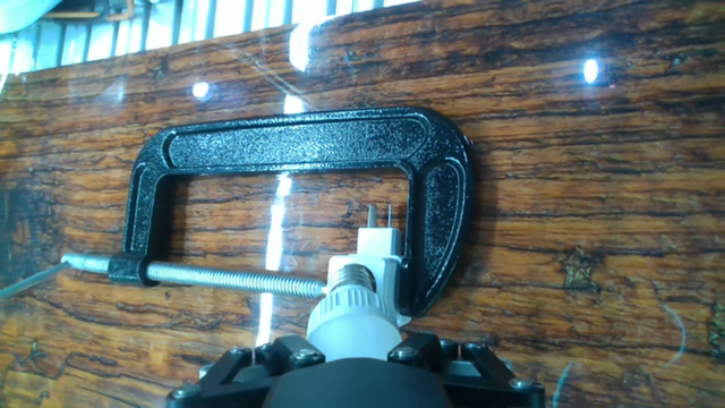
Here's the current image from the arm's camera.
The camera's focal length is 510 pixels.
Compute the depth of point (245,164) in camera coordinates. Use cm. About 39.3 cm
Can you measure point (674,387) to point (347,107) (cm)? About 26.5 cm
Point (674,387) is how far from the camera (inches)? About 10.7 in
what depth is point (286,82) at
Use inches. About 15.8 in
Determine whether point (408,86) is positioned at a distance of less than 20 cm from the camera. No
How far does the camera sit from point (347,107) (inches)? About 14.8 in
